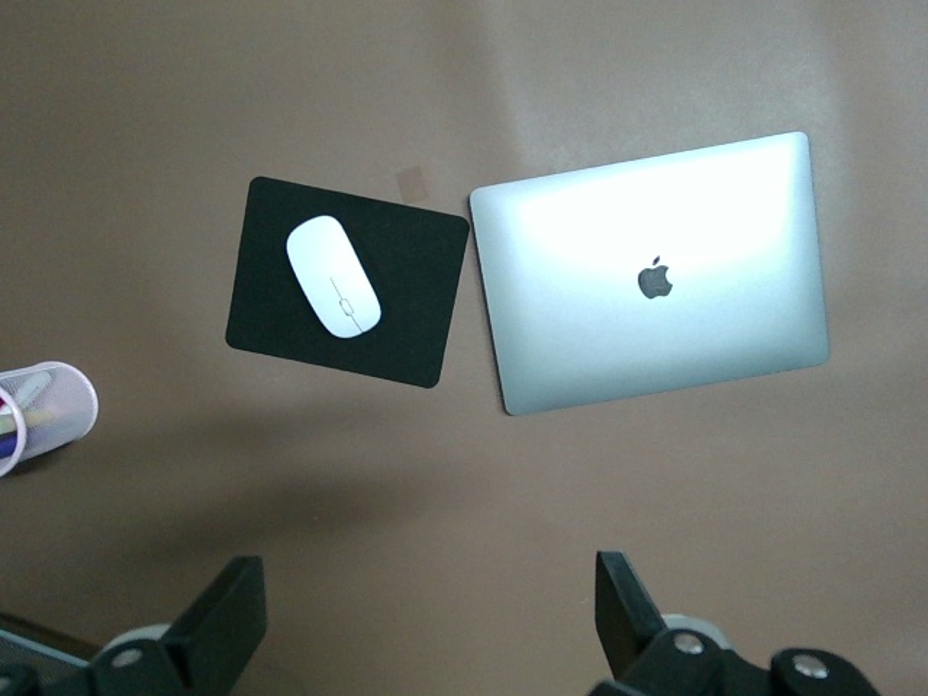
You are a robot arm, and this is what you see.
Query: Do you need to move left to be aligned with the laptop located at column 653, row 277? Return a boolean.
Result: False
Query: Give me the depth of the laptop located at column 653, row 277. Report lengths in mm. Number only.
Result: 510
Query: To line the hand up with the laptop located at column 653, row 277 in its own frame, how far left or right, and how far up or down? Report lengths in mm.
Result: 177 right and 101 up
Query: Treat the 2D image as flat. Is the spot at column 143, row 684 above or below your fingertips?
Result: Below
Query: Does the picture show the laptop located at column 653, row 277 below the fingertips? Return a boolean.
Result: False
